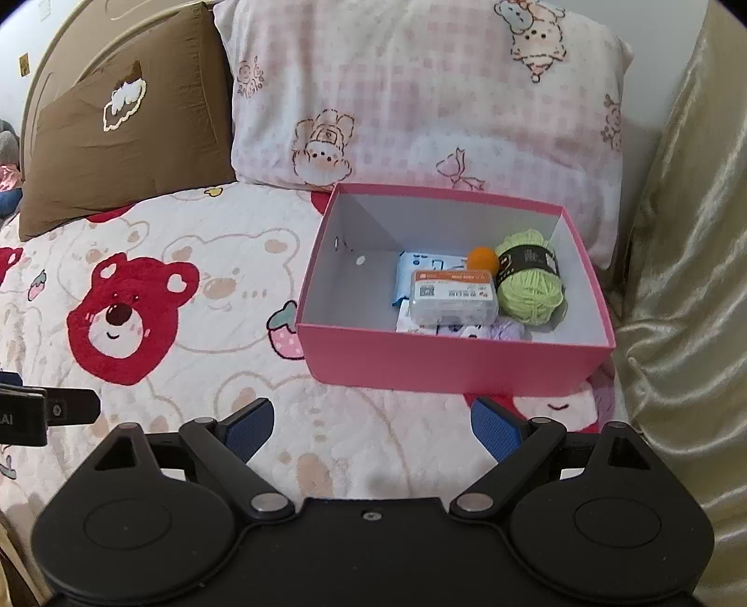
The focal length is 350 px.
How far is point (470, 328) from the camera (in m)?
0.351
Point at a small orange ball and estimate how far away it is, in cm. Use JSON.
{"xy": [482, 258], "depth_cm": 38.4}
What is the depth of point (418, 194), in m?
0.385
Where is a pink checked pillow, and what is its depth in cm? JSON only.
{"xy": [420, 103], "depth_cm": 40.9}
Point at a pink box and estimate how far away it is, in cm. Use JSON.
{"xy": [448, 360], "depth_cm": 29.3}
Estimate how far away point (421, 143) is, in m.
0.440
